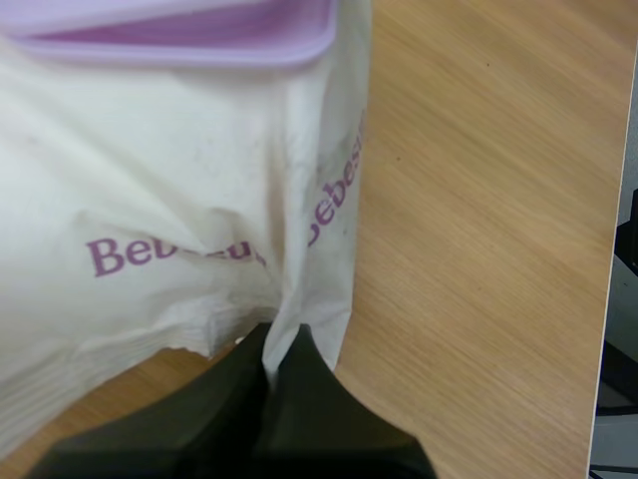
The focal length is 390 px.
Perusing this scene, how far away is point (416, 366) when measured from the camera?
15.9 cm

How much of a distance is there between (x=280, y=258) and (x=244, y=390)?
0.104ft

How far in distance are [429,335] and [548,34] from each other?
325mm

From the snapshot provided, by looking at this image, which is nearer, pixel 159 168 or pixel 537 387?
pixel 159 168

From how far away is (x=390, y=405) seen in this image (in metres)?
0.148

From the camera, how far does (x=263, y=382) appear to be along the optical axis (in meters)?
0.087

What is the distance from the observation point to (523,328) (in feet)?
0.610

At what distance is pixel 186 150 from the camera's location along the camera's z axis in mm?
84

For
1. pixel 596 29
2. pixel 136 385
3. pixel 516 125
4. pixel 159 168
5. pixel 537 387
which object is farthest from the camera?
pixel 596 29

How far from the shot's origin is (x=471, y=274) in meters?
0.191

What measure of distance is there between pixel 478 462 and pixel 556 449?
4.1cm

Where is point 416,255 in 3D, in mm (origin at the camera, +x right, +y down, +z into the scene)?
(43, 8, 185)

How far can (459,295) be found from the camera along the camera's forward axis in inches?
7.18

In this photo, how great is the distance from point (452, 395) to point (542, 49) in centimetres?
31.3

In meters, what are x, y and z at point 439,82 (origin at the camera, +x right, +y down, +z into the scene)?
(0.075, -0.103, 0.255)

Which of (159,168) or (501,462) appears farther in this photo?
(501,462)

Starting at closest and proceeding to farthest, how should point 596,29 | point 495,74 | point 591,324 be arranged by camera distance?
1. point 591,324
2. point 495,74
3. point 596,29

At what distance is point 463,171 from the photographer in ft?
0.732

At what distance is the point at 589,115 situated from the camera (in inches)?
11.92

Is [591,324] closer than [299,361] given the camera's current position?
No

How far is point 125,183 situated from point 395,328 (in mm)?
119

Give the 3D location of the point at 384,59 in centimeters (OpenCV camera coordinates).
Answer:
(3.7, -11.5, 24.7)

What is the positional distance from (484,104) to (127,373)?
0.258 metres
